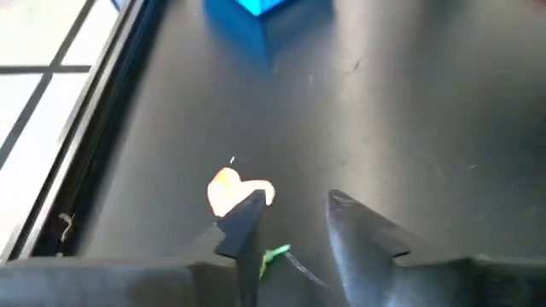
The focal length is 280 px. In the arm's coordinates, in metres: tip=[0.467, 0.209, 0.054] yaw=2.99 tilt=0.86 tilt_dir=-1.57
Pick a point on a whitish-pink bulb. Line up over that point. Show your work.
Whitish-pink bulb: at (237, 189)
Where the gripper would land: (309, 235)
Gap right in the image ≈ -0.042 m
Gap up in the image ≈ 0.027 m
Image right, in the arm's axes = (cos(yaw), sin(yaw)) = (cos(2.99), sin(2.99)) = (-0.989, 0.151)
Image up, in the arm's axes = (-sin(yaw), cos(yaw)) = (-0.151, -0.989)
Move = gap right × image right + gap up × image up = -0.042 × (-0.989, 0.151) + 0.027 × (-0.151, -0.989) = (0.037, -0.033) m
New position = tip + move = (0.467, 0.209) + (0.037, -0.033) = (0.504, 0.176) m
Distance to move = √(0.037² + (-0.033)²) = 0.050 m
Lined up to begin with (within 0.02 m)? 0.050 ≥ 0.02, so no
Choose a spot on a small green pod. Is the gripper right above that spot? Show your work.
Small green pod: at (273, 254)
Where the gripper would land: (309, 235)
Gap right in the image ≈ -0.021 m
Gap up in the image ≈ -0.010 m
Image right, in the arm's axes = (cos(yaw), sin(yaw)) = (cos(2.99), sin(2.99)) = (-0.989, 0.151)
Image up, in the arm's axes = (-sin(yaw), cos(yaw)) = (-0.151, -0.989)
Move = gap right × image right + gap up × image up = -0.021 × (-0.989, 0.151) + (-0.010) × (-0.151, -0.989) = (0.022, 0.007) m
New position = tip + move = (0.467, 0.209) + (0.022, 0.007) = (0.489, 0.216) m
Distance to move = √(0.022² + 0.007²) = 0.023 m
Lined up (within 0.02 m)? 0.023 ≥ 0.02, so no
